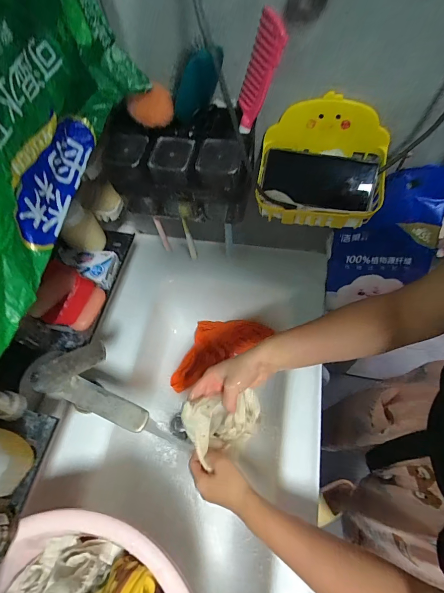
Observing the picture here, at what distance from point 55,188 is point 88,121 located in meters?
0.09

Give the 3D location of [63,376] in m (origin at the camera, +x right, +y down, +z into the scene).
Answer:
(-0.228, 0.114, 0.456)

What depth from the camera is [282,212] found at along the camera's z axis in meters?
0.51

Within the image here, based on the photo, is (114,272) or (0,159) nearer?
(0,159)

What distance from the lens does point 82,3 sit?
33.5 centimetres

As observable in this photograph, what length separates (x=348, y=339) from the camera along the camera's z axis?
443 mm

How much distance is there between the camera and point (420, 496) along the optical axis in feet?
1.44

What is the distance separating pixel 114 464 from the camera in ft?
2.04

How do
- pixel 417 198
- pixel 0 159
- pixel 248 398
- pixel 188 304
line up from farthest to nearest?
pixel 188 304
pixel 417 198
pixel 248 398
pixel 0 159

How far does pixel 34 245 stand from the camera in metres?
0.32

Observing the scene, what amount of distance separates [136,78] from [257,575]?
729mm

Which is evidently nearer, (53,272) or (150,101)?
(150,101)

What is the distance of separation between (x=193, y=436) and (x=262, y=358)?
0.509 feet

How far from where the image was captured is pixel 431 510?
1.386 feet

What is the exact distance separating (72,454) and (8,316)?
416mm

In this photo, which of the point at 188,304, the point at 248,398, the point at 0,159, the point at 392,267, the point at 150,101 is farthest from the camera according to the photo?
the point at 188,304

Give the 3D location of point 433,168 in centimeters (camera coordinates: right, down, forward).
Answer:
(34.7, -21.0, 52.3)

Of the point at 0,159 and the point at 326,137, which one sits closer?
the point at 0,159

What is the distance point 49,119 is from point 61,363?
1.027 feet

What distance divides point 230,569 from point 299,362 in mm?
420

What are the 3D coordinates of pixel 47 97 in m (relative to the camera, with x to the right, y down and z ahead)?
(-0.177, -0.202, 0.323)

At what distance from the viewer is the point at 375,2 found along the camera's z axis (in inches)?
15.26

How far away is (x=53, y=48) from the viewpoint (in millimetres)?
314
